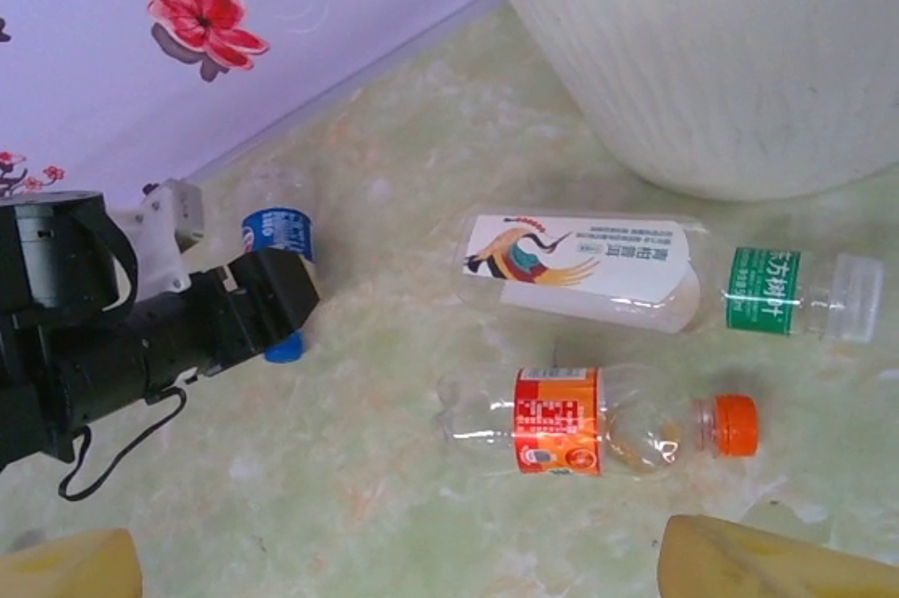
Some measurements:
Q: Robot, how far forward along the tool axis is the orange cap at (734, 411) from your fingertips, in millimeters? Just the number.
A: 183
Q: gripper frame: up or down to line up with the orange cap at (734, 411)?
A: down
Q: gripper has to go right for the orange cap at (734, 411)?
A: Yep
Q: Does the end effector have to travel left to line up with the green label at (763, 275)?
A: Nope
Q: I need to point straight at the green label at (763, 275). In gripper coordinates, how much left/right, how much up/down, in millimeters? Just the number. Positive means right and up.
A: 175, -37
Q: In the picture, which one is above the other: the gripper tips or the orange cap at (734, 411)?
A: The orange cap at (734, 411)
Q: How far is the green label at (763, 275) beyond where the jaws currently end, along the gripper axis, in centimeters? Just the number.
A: 20.3
